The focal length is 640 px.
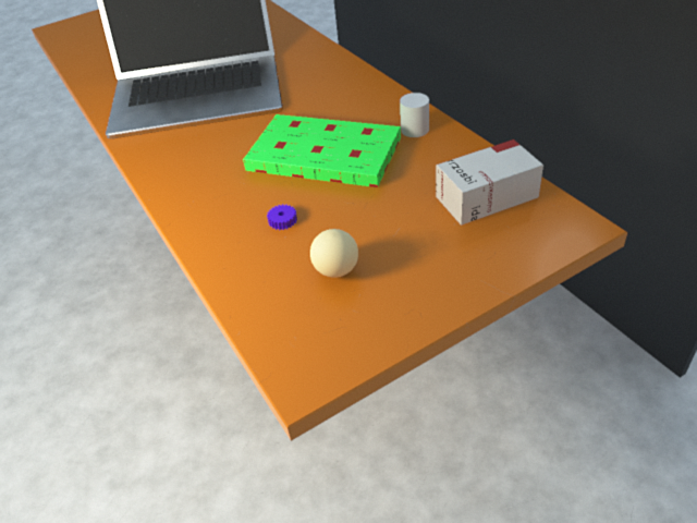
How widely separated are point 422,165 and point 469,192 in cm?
17.1

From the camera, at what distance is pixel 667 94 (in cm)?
113.4

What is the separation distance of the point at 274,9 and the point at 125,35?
402 mm

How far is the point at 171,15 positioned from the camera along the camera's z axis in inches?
51.72

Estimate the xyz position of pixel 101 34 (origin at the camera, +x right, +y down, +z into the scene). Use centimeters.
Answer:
(-59.7, -55.0, 154.6)

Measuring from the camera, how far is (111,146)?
1.173 metres

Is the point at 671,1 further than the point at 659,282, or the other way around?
the point at 659,282

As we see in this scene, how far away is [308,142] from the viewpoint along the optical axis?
1.081 metres

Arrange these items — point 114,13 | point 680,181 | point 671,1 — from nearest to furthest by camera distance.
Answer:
1. point 671,1
2. point 680,181
3. point 114,13

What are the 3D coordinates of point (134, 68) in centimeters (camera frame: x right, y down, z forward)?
(-44.8, -40.5, 133.7)

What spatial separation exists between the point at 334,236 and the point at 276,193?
0.738ft

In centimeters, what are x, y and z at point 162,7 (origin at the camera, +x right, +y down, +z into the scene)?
(-38.0, -52.1, 130.7)

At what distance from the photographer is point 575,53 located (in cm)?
127.5

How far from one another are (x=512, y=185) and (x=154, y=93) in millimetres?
757

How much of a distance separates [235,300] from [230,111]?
481 millimetres

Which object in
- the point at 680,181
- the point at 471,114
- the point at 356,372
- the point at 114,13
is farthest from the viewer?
the point at 471,114

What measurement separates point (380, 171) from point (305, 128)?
0.607ft

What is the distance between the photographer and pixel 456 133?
1103 mm

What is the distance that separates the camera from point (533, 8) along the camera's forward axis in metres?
1.320

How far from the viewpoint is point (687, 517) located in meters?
1.196

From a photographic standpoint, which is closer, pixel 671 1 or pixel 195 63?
pixel 671 1

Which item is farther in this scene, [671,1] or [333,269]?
[671,1]

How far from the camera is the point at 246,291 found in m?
0.873
